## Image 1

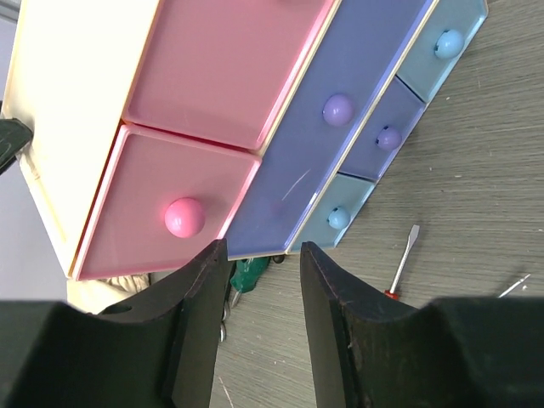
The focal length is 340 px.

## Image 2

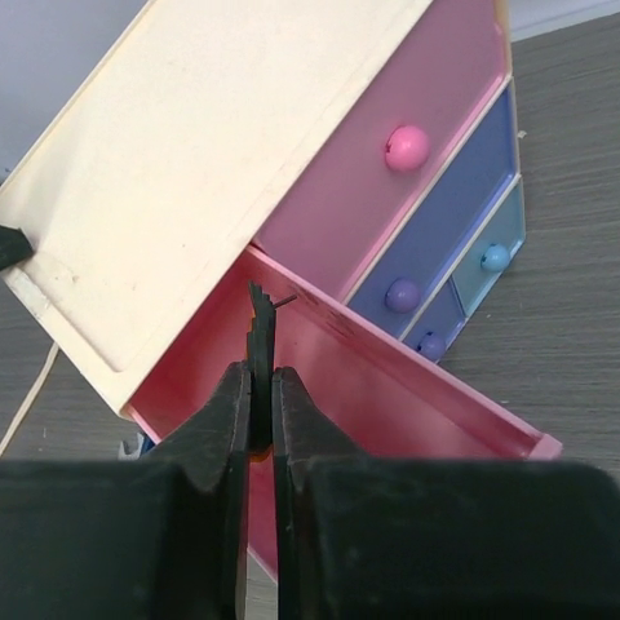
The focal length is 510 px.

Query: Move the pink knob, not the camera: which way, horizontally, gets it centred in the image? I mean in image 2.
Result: left
